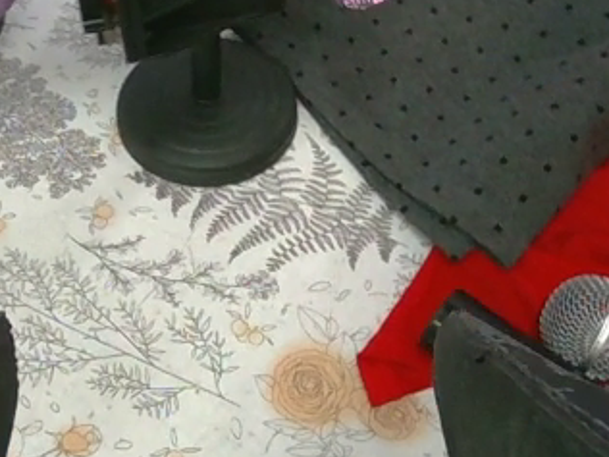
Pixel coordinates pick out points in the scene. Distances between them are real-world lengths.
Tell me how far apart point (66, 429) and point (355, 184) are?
0.700ft

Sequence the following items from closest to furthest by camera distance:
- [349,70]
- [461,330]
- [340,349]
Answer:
[461,330], [340,349], [349,70]

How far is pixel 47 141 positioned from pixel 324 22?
190mm

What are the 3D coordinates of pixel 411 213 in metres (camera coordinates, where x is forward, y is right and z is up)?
(0.471, 0.058, 0.008)

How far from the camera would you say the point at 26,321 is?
1.396 feet

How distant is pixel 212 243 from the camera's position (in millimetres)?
462

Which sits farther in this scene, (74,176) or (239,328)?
(74,176)

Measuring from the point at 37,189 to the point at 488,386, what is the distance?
39.7 centimetres

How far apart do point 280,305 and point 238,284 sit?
2.6cm

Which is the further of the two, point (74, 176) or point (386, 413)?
point (74, 176)

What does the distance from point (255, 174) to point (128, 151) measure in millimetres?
77

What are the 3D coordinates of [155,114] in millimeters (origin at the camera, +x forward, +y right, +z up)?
(490, -89, 67)

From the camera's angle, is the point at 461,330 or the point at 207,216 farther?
the point at 207,216

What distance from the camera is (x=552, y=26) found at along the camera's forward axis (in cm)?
51.6

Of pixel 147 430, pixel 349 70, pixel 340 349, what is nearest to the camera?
pixel 147 430

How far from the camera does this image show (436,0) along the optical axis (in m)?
0.539

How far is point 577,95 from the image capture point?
1.522 ft

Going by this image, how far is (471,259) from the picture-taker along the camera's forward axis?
1.499 ft

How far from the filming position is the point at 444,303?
0.411 meters

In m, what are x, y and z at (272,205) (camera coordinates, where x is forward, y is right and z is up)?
(0.479, -0.019, 0.013)

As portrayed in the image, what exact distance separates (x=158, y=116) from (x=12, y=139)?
0.298 ft

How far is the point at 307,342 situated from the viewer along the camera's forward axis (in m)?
0.434

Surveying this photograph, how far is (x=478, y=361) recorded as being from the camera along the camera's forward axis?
126 mm
